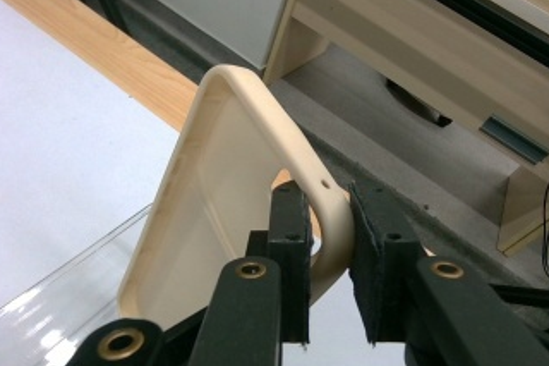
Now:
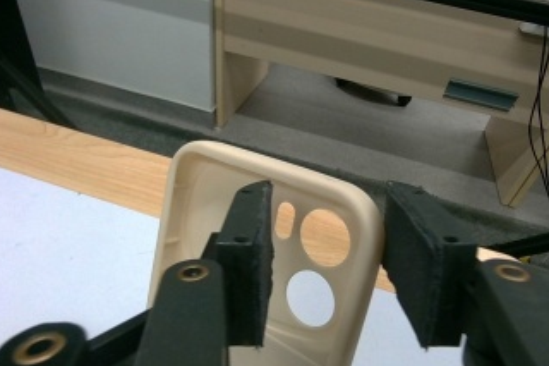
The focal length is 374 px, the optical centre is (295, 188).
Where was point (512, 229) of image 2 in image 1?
[497, 274]
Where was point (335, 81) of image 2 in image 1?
[385, 81]
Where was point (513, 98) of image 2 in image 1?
[544, 154]
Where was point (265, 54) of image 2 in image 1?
[328, 32]
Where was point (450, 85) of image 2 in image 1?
[489, 120]
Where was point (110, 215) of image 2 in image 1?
[149, 122]
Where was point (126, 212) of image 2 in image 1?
[162, 124]
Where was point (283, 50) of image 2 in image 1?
[346, 34]
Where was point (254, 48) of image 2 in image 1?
[319, 23]
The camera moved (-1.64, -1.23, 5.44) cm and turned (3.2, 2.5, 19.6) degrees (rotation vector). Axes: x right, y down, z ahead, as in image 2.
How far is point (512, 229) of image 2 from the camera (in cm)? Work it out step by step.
In image 1: (497, 274)
Lens distortion: small
With the camera's turn undone = (497, 274) rotated by (-3.2, -2.5, -19.6) degrees = (499, 224)
Parallax in x = 499 - 512 = -13 px
Pixels from centre = 499 - 295 = 204 px
Depth = (focal length * move right - pixels from centre * move ahead) / parallax = (374 * (-1.64) - 204 * 5.44) / (-13) = (-613.36 - 1109.76) / (-13) = -1723.12 / (-13) = 132.5 cm
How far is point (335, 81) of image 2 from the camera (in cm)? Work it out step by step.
In image 1: (385, 81)
Lens distortion: small
With the camera's turn undone = (385, 81) rotated by (-3.2, -2.5, -19.6) degrees = (330, 83)
Parallax in x = 330 - 335 = -5 px, too small to triangulate
Depth ~ 203.0 cm
